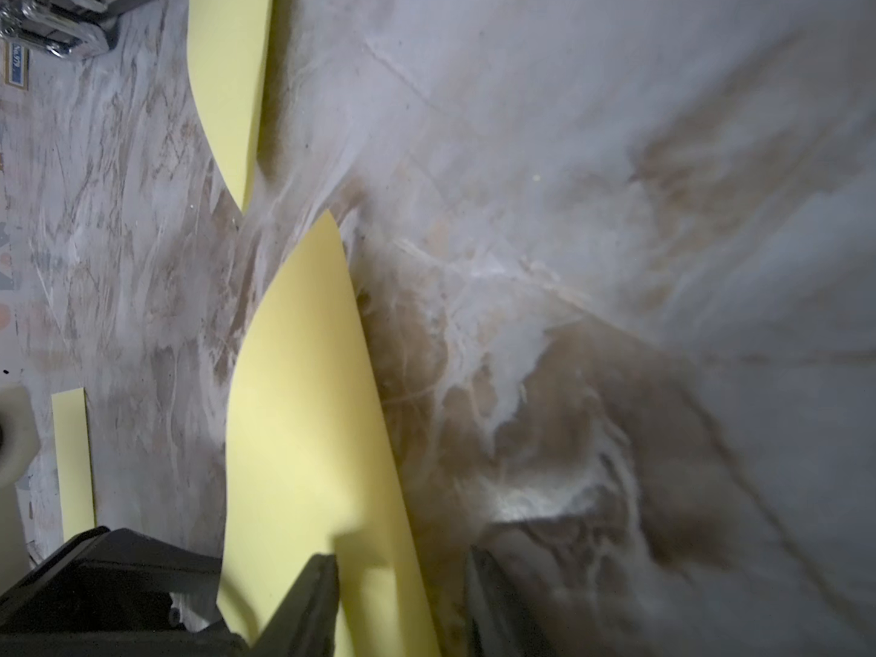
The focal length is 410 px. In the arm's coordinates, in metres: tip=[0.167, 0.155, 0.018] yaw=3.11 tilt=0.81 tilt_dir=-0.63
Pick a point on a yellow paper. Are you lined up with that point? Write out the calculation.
Yellow paper: at (227, 35)
Spot straight below the gripper: (438, 551)
Gap right in the picture ~ -0.078 m
Gap up in the picture ~ 0.146 m
Picture right, in the arm's axes = (cos(yaw), sin(yaw)) = (cos(3.11), sin(3.11)) = (-1.000, 0.032)
Picture up, in the arm's axes = (-sin(yaw), cos(yaw)) = (-0.032, -1.000)
Move = gap right * picture right + gap up * picture up = -0.078 * (-1.000, 0.032) + 0.146 * (-0.032, -1.000) = (0.073, -0.148) m
New position = tip + move = (0.167, 0.155) + (0.073, -0.148) = (0.240, 0.007) m
Length of the move = sqrt(0.073**2 + (-0.148)**2) = 0.165 m
Lined up (within 0.02 m)? 0.165 >= 0.02, so no
